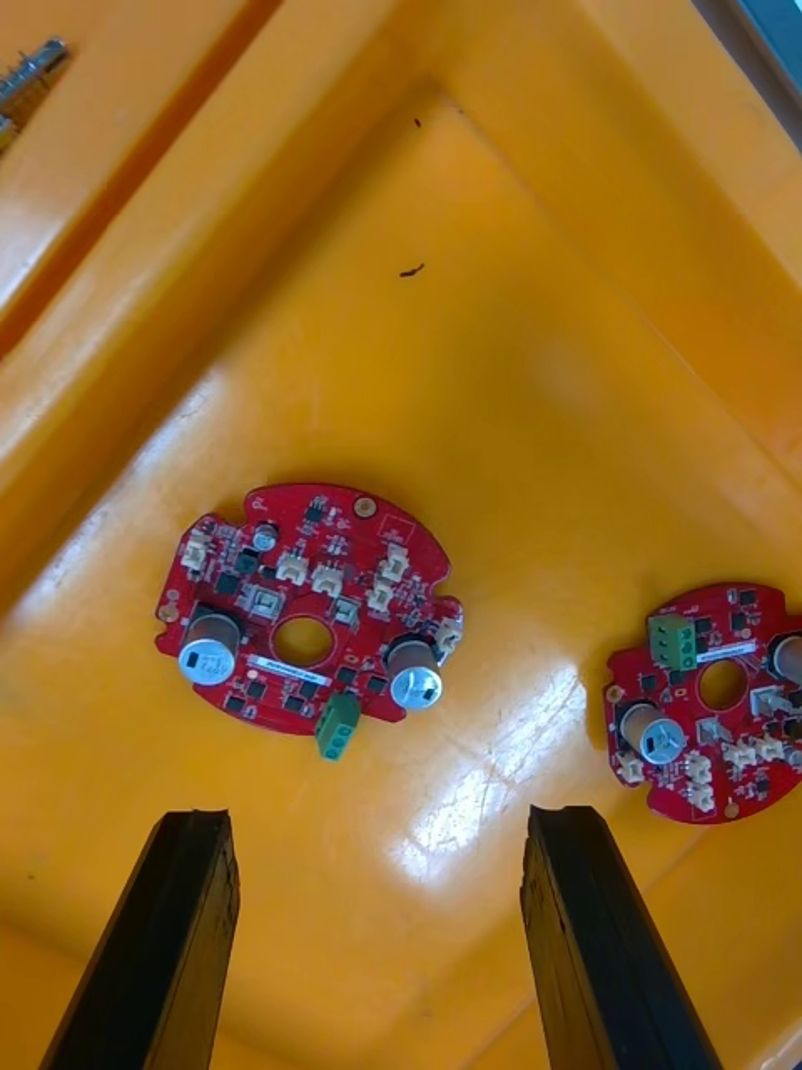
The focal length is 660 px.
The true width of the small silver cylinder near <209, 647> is 15 mm.
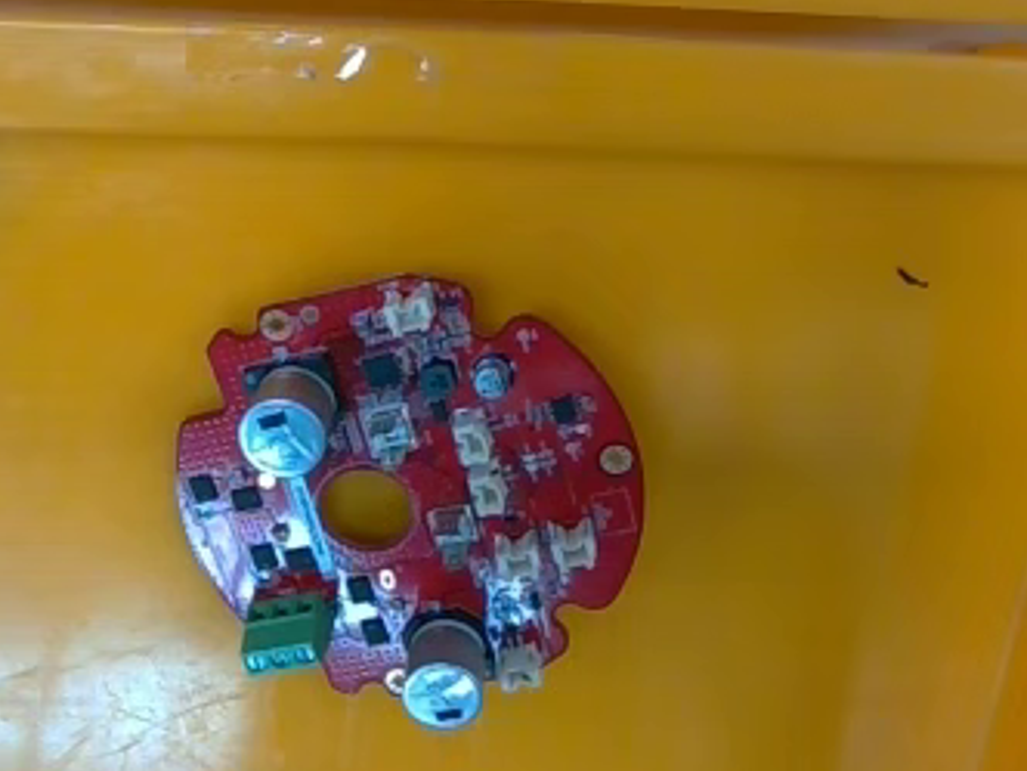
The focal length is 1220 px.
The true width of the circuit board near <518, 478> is 91 mm.
